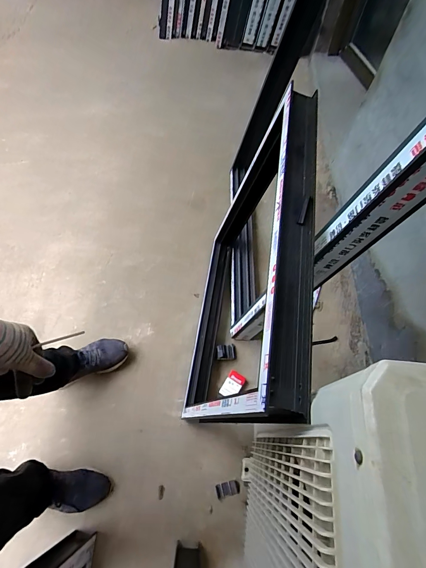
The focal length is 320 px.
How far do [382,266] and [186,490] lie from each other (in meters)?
0.944

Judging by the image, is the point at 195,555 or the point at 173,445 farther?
the point at 173,445

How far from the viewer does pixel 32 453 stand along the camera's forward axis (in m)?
0.984

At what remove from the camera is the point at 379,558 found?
24.1 centimetres

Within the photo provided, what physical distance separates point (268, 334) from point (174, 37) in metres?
2.263

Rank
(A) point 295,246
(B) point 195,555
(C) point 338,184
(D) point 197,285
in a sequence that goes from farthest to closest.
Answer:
(C) point 338,184 > (D) point 197,285 > (B) point 195,555 > (A) point 295,246

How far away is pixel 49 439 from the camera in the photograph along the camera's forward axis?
1.005m

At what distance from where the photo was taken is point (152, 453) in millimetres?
1006

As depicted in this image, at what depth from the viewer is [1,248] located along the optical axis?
1303 mm

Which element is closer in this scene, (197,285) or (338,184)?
(197,285)

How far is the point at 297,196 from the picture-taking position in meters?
0.593

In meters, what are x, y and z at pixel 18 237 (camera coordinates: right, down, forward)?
(-0.806, -0.191, 1.320)

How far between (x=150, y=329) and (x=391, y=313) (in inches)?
31.78

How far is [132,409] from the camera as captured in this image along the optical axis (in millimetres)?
1059

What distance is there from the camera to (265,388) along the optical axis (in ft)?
1.437

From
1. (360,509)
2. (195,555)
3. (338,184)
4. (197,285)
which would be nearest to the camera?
(360,509)

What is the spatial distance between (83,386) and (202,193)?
3.077ft

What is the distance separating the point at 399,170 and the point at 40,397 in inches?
45.29

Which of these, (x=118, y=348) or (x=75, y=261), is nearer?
(x=118, y=348)

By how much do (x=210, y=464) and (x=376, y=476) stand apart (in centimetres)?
84.4

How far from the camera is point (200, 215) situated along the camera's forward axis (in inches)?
54.95

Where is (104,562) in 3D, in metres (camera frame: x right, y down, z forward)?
(-0.298, 0.766, 0.876)

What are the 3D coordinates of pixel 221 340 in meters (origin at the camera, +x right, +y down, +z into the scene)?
(0.032, 0.199, 1.132)
